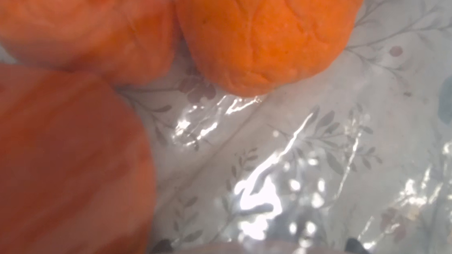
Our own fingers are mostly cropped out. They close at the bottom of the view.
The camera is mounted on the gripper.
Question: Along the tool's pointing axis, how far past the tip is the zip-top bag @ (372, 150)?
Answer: 1.6 in.

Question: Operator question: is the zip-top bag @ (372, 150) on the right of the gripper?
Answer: Yes.

